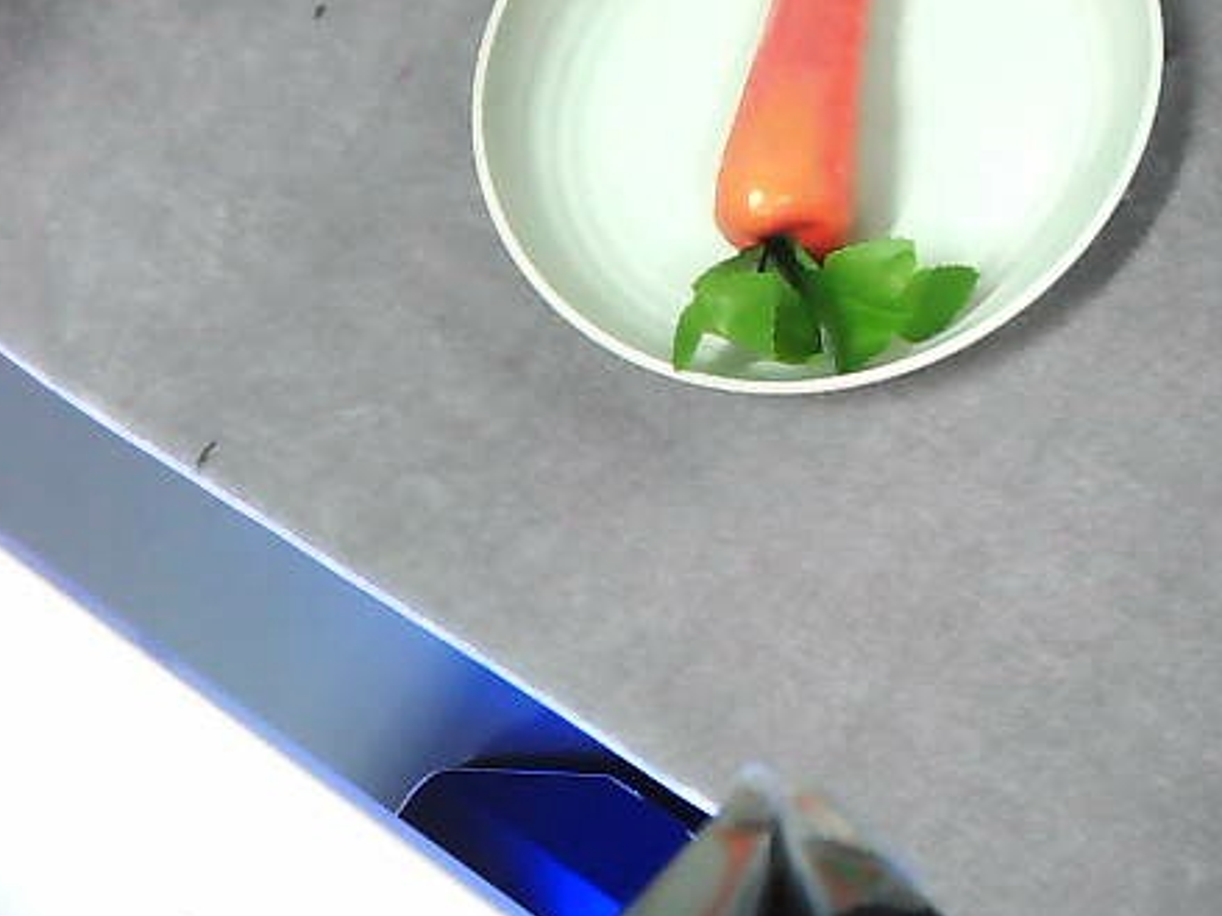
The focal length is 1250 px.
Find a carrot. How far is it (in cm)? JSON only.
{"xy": [791, 143], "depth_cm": 33.9}
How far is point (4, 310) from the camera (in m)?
0.41
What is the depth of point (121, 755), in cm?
41.6
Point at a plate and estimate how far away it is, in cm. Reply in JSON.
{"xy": [1014, 18], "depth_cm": 37.5}
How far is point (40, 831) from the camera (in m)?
0.41
